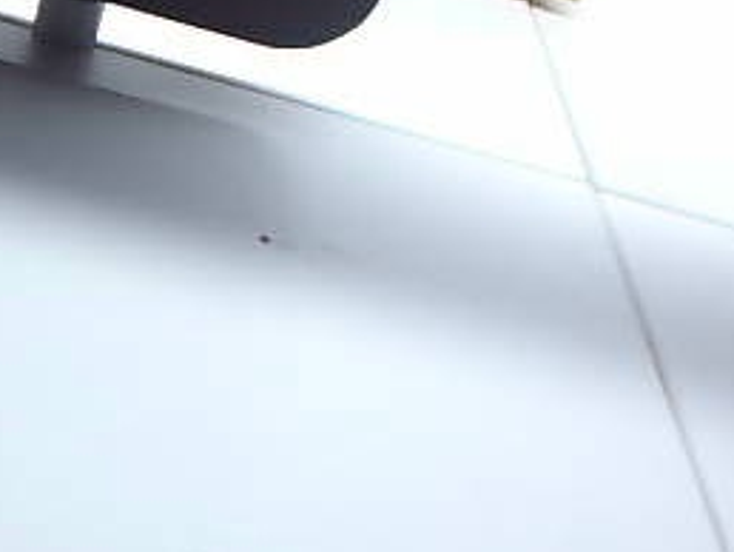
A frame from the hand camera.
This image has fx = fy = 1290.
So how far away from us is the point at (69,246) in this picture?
roughly 354mm
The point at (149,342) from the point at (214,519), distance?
roughly 60mm
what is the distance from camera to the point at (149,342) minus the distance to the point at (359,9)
roughly -104mm
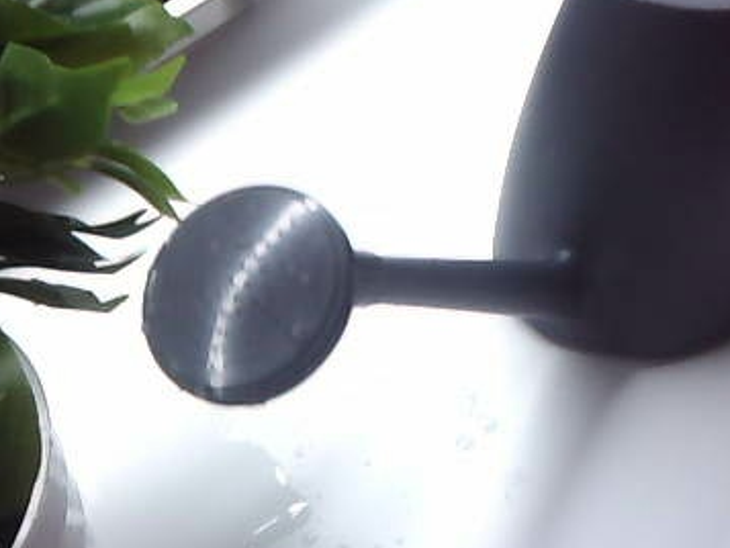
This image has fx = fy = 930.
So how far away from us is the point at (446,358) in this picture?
roughly 458mm
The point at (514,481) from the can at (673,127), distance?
roughly 164mm
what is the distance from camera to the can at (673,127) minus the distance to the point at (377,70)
roughly -256mm
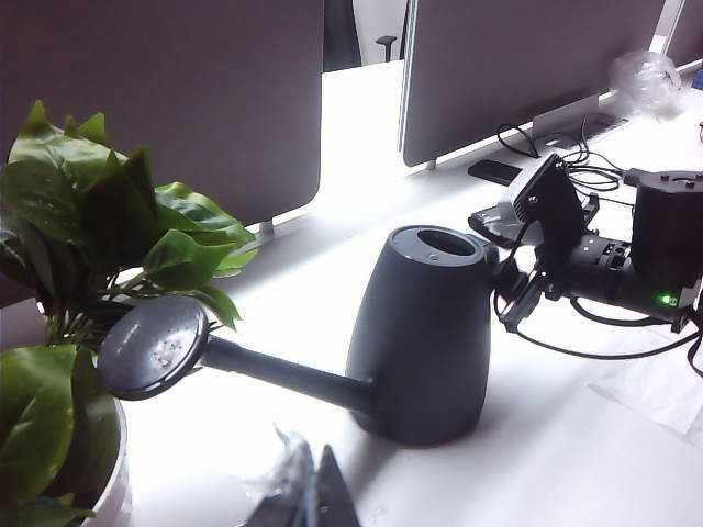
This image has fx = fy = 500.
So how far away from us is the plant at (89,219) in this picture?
roughly 276mm
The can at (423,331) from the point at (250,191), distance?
roughly 372mm
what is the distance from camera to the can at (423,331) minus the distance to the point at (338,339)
roughly -159mm
